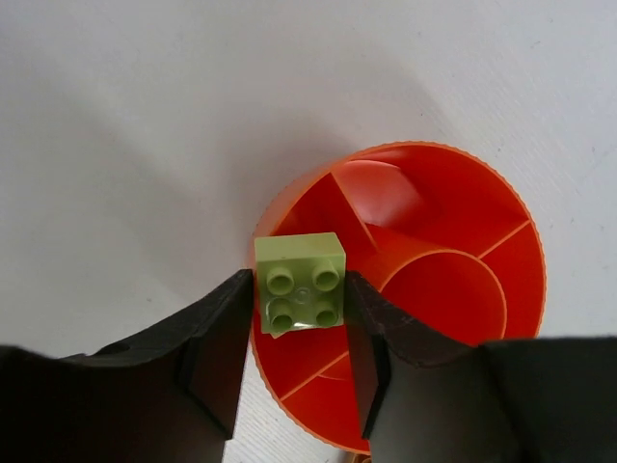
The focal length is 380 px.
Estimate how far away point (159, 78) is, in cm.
22.4
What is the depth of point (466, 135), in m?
0.270
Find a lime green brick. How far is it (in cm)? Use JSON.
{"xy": [301, 267], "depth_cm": 13.6}
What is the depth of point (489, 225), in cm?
19.4
